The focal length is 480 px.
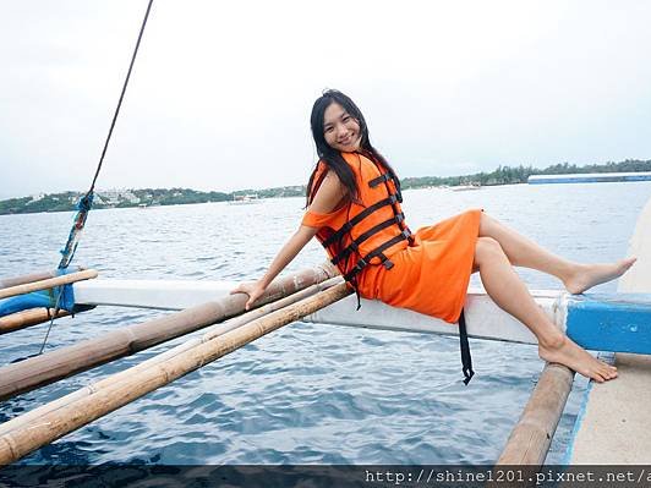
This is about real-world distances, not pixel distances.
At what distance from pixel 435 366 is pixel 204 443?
226cm

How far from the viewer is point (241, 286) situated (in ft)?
9.44

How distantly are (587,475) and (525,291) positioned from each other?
38.5 inches

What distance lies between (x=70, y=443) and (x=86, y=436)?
138mm

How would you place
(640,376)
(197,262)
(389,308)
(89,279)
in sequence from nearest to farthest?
1. (640,376)
2. (389,308)
3. (89,279)
4. (197,262)

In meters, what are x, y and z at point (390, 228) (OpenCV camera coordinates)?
(0.38, -0.09, 2.73)

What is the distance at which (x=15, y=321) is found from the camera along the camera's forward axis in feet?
14.8

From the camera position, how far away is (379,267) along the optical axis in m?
2.61

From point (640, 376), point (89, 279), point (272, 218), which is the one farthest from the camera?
point (272, 218)

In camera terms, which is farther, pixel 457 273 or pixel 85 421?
pixel 457 273

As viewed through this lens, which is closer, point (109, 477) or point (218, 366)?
point (109, 477)

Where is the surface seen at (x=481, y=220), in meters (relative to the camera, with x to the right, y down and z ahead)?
(0.84, -0.13, 2.54)

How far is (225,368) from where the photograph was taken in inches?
195

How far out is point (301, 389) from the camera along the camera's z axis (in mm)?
4245

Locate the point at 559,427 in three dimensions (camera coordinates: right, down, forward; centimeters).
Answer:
(164, 128, 328)

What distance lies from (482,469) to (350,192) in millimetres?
1825

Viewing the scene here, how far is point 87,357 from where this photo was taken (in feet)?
6.83

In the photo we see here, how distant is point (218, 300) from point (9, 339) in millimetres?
5502

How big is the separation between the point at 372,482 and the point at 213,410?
1673 millimetres

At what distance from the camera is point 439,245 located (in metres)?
2.42

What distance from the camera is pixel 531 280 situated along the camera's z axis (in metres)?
7.61

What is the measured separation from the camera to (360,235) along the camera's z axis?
2693 millimetres

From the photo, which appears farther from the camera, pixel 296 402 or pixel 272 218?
pixel 272 218
